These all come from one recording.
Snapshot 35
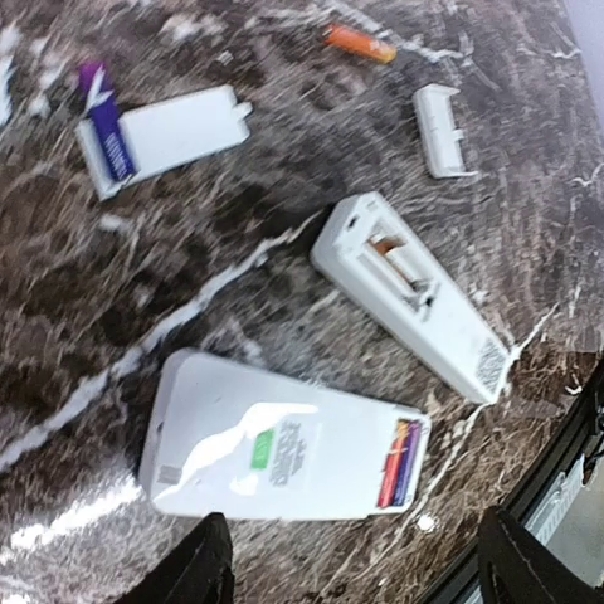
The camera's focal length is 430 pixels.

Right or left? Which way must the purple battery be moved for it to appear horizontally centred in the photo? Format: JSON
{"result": "right"}

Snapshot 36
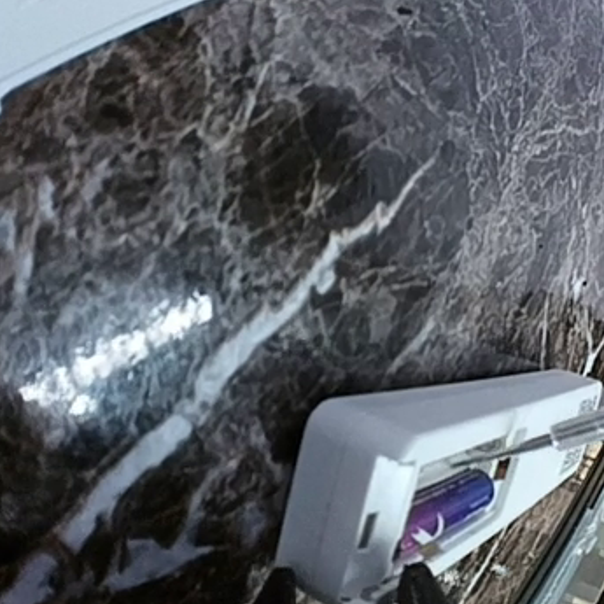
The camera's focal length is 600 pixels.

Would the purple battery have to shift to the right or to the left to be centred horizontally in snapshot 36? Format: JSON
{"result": "left"}

